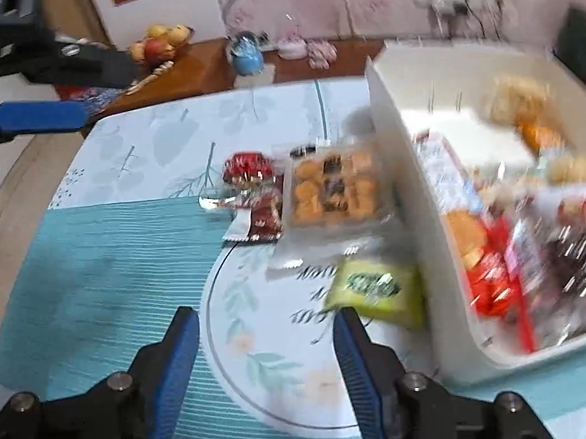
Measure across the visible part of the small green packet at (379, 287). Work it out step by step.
Real span ≈ 4.3 cm
Opposite edges: (372, 320), (386, 262)
Span in the image = √((386 − 372)² + (320 − 262)²) = 60 px
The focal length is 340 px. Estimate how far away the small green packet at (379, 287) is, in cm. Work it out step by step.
Distance from the camera = focal length × real span ÷ span in the image = 340 × 4.3 ÷ 60 = 24.4 cm
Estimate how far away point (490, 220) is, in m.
0.194
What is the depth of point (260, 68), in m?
1.074
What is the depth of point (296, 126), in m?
0.393
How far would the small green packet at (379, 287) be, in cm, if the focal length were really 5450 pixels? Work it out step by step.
Distance from the camera = focal length × real span ÷ span in the image = 5450 × 4.3 ÷ 60 = 390.6 cm
